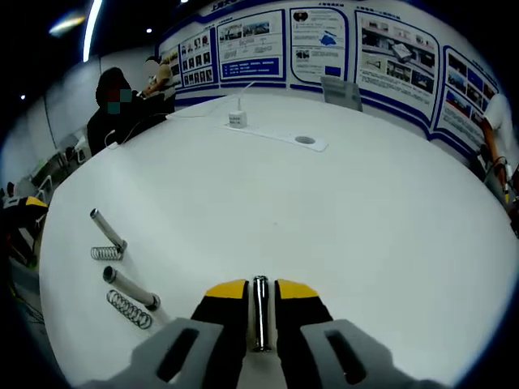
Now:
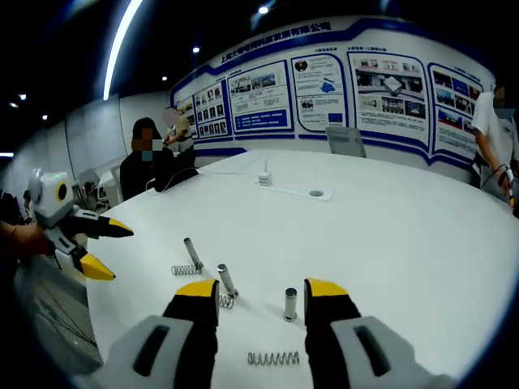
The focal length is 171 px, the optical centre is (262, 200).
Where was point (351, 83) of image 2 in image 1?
[355, 40]
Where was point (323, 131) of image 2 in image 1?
[319, 83]
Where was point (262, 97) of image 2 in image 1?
[253, 45]
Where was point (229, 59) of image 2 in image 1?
[221, 7]
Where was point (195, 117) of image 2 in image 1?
[180, 67]
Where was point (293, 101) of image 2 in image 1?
[287, 50]
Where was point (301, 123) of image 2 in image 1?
[294, 73]
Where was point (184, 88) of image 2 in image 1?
[170, 39]
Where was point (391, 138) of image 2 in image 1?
[391, 103]
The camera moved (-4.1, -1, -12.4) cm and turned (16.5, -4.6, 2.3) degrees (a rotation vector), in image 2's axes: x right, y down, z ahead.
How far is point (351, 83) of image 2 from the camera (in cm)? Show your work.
Same point in image 1: (355, 40)
Lens distortion: too large to triangulate
Depth ~ 143.0 cm
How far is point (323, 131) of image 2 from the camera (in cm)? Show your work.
Same point in image 1: (319, 83)
Lens distortion: too large to triangulate
Depth ~ 195.5 cm
